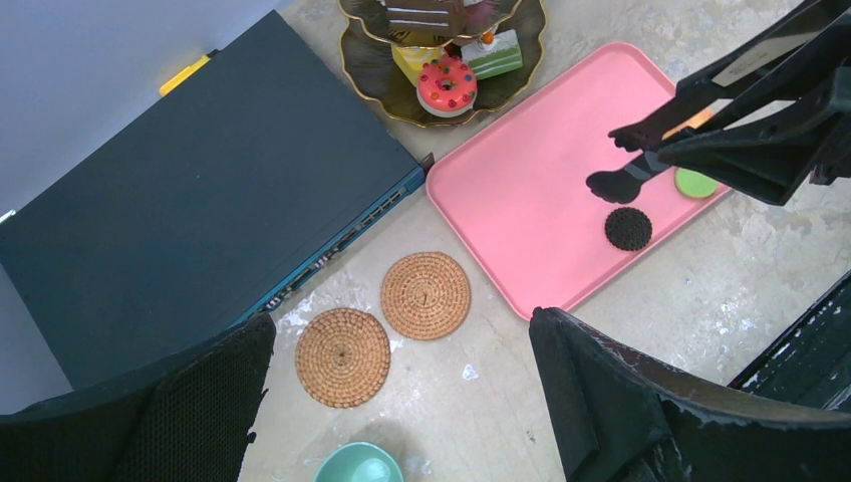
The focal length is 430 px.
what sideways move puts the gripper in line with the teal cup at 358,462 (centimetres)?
6.7 cm to the left, approximately.
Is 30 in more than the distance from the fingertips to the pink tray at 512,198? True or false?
True.
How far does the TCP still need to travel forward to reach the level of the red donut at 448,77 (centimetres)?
37.9 cm or so.
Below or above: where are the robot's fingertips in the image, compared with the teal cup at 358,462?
The robot's fingertips appear above the teal cup at 358,462 in the image.
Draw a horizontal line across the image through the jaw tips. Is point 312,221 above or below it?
In the image, point 312,221 is above the jaw tips.
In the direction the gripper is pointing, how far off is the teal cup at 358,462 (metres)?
Around 0.050 m forward.
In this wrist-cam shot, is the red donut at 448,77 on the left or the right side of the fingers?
Right, judging by the image.
